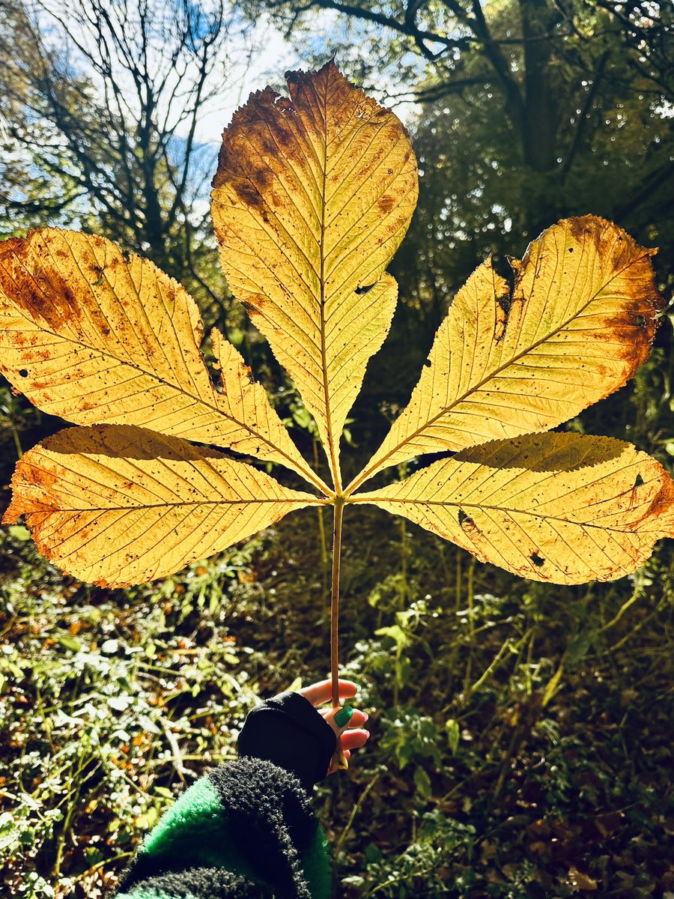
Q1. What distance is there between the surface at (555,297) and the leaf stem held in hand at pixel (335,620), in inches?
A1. They're about 9.2 inches apart.

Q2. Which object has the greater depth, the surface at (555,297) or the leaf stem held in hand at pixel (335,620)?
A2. Looks like the leaf stem held in hand at pixel (335,620).

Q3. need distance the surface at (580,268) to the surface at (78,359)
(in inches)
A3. approx 10.7 inches

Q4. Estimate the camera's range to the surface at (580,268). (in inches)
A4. Approximately 12.9 inches.

